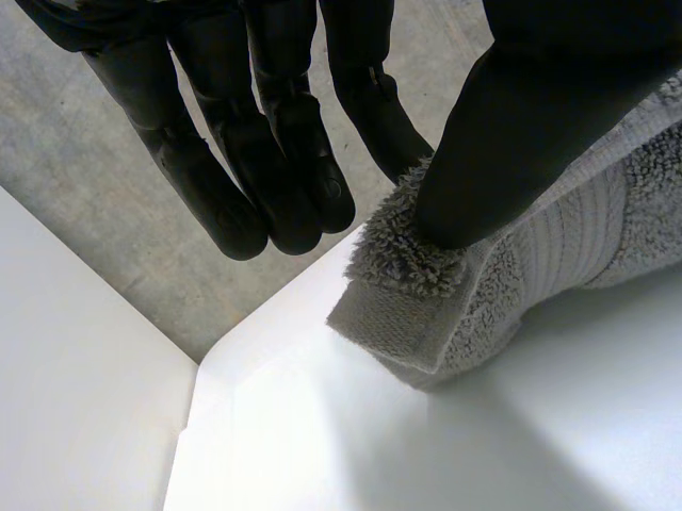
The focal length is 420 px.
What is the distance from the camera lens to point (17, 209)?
47.2cm

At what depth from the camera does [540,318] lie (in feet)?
0.807

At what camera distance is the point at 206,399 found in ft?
1.531

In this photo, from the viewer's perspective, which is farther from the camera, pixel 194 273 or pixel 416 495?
pixel 194 273

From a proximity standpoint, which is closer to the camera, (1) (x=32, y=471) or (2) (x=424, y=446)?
(2) (x=424, y=446)

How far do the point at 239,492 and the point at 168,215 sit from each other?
36.4 cm

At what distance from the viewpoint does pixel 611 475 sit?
0.162 meters

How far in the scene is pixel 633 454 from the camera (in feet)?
0.533

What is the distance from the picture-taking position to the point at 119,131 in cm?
50.3

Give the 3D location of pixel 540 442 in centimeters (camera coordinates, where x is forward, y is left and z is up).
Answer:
(18.9, -9.1, -8.4)

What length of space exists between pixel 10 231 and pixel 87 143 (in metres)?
0.134

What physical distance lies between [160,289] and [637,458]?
54.5 cm

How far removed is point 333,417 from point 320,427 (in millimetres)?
12

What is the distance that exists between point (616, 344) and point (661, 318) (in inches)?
0.91

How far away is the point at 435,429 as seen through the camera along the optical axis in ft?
0.763

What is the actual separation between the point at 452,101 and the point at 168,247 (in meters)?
0.435

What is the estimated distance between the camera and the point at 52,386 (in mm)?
344

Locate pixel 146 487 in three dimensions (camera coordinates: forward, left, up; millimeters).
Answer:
(352, 166, -194)

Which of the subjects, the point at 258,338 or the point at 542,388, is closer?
the point at 542,388

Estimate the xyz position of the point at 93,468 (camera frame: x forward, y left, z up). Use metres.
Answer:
(0.322, 0.193, -0.163)

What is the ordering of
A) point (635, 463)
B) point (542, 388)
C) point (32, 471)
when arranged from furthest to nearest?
point (32, 471) > point (542, 388) > point (635, 463)

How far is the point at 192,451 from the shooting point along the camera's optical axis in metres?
0.393

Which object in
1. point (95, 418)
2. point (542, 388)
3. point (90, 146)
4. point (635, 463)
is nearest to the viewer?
point (635, 463)
